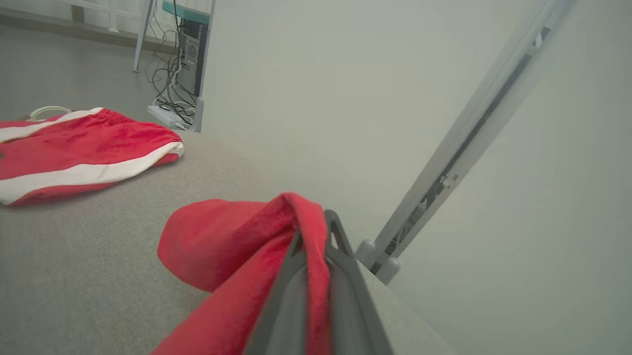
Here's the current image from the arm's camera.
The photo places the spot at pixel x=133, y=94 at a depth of fifty-four inches.
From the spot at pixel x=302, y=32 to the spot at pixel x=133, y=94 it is forty-nine inches.
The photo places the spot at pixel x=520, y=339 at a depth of nineteen inches.
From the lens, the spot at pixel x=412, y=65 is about twenty inches away.
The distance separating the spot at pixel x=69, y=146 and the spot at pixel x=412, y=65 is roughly twenty-three inches.
